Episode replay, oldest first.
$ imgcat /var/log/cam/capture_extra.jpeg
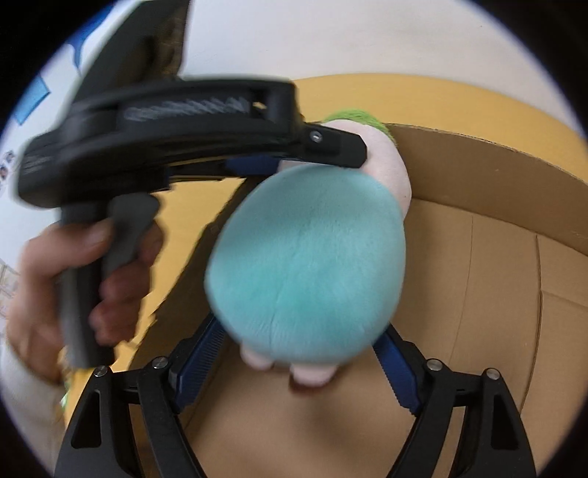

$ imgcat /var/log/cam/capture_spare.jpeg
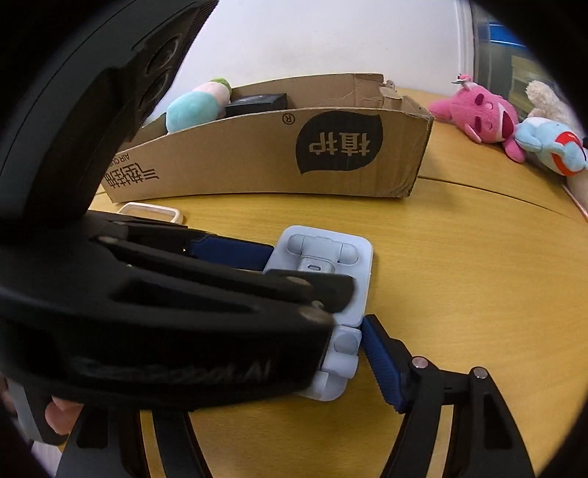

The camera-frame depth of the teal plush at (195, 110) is thirty-two centimetres.
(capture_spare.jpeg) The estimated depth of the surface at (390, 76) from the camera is sixty-four centimetres.
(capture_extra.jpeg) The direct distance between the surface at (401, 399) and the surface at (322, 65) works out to eighty-one centimetres.
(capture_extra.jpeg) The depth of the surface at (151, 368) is seven centimetres.
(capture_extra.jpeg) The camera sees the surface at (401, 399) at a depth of seven centimetres.
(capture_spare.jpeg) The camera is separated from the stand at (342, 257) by thirteen centimetres.
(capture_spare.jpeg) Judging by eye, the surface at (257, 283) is six centimetres from the camera.
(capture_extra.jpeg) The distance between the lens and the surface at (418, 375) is seven centimetres.
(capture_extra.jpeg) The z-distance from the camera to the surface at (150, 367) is seven centimetres.
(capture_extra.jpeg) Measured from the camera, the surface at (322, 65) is fifty-three centimetres away.
